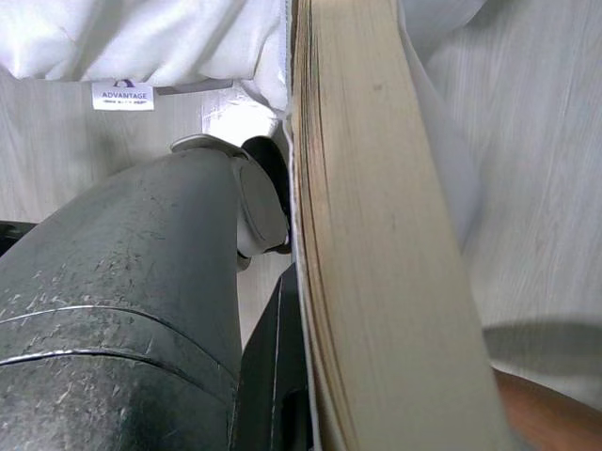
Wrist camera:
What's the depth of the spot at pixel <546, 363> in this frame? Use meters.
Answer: Approximately 0.662 metres
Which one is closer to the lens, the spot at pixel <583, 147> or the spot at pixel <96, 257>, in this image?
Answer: The spot at pixel <96, 257>
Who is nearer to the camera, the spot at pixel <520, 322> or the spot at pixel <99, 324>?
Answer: The spot at pixel <99, 324>
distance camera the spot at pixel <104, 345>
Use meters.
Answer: Approximately 0.089 metres
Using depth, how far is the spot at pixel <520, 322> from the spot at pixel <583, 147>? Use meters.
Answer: Approximately 0.306 metres
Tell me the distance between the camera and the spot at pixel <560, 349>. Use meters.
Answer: Approximately 0.654 metres
